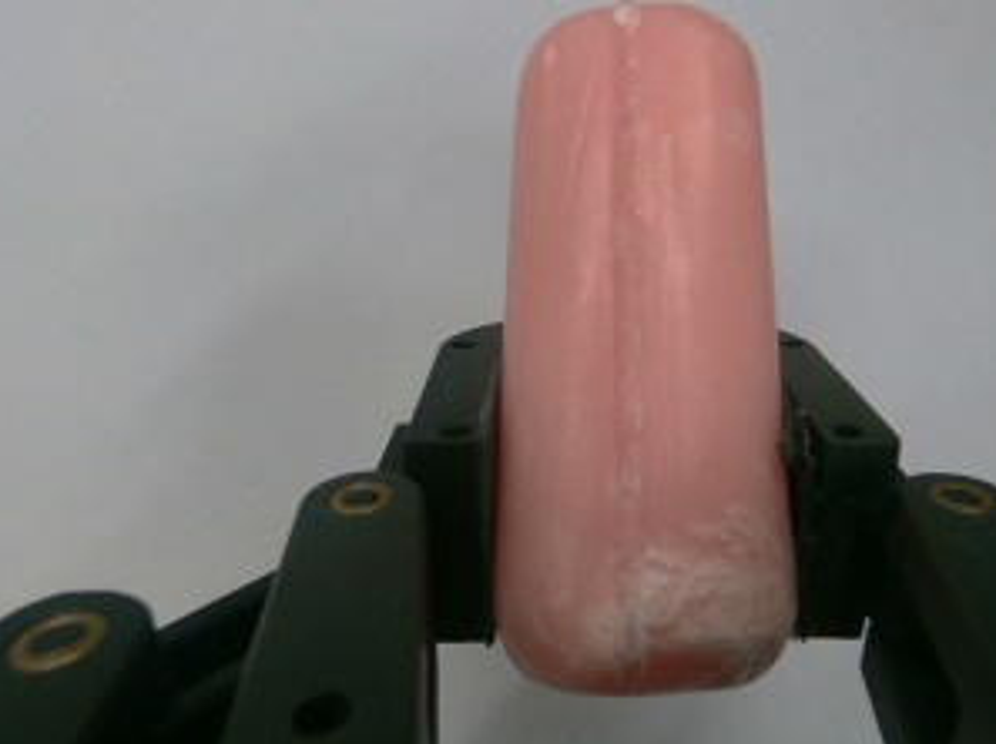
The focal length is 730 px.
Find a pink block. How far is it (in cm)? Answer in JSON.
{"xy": [645, 564], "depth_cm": 7.8}
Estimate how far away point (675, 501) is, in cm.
8.0
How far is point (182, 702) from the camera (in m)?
0.065
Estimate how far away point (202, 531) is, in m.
0.152
